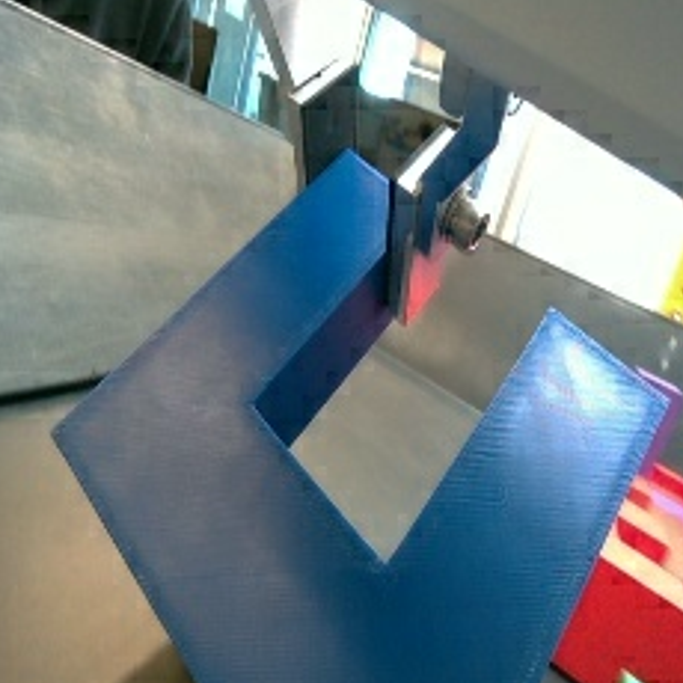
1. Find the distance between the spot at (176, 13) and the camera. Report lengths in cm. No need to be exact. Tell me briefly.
The distance between the lens and the spot at (176, 13) is 68 cm.
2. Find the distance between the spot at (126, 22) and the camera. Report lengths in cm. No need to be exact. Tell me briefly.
The distance between the lens and the spot at (126, 22) is 62 cm.
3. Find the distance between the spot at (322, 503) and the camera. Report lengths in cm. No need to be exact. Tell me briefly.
The distance between the lens and the spot at (322, 503) is 9 cm.
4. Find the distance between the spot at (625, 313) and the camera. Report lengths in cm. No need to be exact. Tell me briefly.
The distance between the lens and the spot at (625, 313) is 48 cm.
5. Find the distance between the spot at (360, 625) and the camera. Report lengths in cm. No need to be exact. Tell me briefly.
The distance between the lens and the spot at (360, 625) is 8 cm.
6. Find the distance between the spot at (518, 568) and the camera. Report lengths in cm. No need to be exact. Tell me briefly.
The distance between the lens and the spot at (518, 568) is 9 cm.
